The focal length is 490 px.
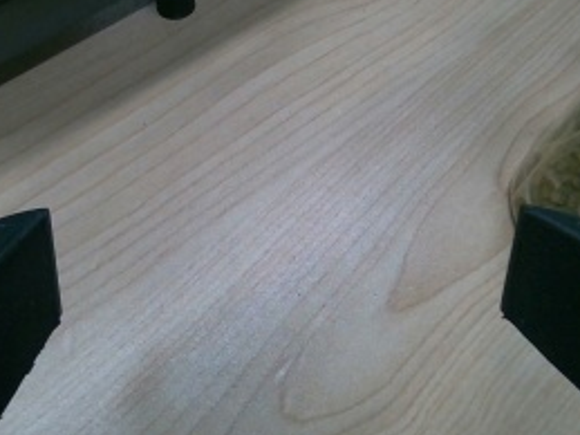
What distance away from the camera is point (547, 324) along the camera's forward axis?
89 millimetres

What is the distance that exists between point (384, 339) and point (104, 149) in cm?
9.9

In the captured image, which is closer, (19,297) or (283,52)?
(19,297)

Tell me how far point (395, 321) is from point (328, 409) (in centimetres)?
2.8

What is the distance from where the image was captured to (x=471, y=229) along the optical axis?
0.477ft

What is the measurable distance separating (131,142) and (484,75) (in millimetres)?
121

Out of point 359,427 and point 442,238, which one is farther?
point 442,238

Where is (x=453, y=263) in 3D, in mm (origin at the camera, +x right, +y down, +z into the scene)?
(44, 12, 139)

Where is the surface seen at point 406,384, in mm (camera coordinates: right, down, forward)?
(28, 40, 123)

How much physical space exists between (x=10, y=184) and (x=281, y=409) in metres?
0.101

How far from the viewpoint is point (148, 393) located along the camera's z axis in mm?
115

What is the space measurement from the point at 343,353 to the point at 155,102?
0.321ft

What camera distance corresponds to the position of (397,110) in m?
0.162

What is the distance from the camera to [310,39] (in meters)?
0.175

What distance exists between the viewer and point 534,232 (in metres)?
0.090

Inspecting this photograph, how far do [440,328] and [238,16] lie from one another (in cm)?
12.8

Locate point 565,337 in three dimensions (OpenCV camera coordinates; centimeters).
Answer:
(4.5, 1.9, 8.6)

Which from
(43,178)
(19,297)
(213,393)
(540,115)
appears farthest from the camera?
(540,115)

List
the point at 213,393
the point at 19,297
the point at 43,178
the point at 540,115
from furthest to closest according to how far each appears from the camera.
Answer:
the point at 540,115 → the point at 43,178 → the point at 213,393 → the point at 19,297

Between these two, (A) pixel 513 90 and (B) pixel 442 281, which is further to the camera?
(A) pixel 513 90

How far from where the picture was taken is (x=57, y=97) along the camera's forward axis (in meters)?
0.155

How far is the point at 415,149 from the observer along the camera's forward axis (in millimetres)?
156

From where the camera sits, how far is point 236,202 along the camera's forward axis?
0.464 ft
